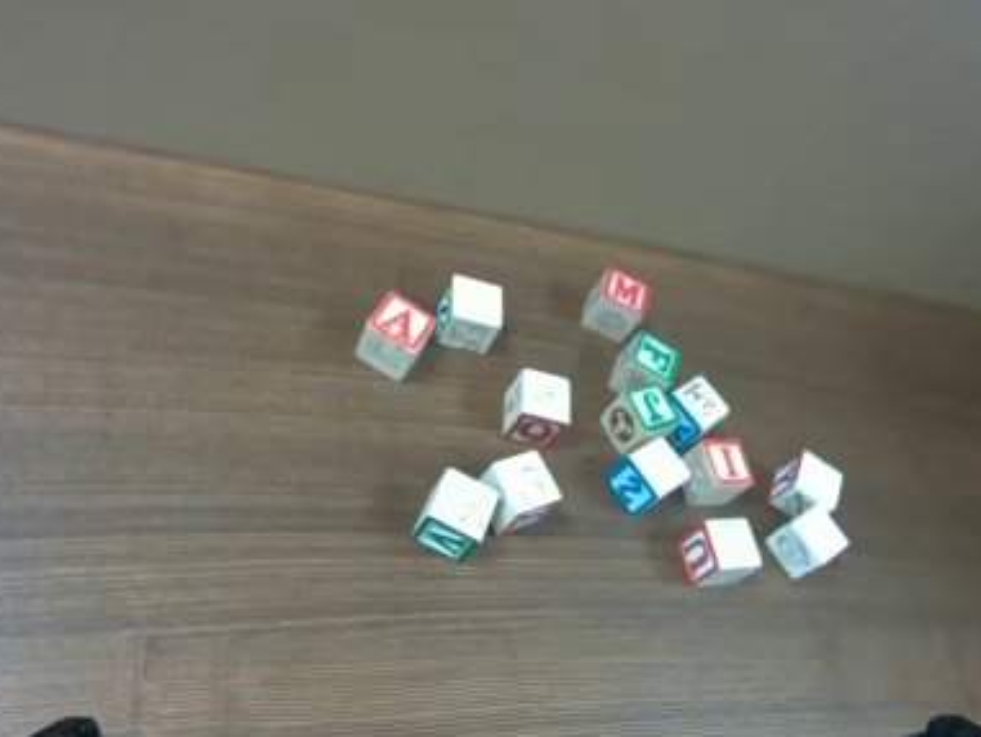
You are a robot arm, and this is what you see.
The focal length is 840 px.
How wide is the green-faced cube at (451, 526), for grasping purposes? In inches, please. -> ~1.3 inches.
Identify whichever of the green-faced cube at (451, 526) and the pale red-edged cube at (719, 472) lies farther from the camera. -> The pale red-edged cube.
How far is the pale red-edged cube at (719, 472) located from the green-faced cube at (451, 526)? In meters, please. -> ~0.173 meters.
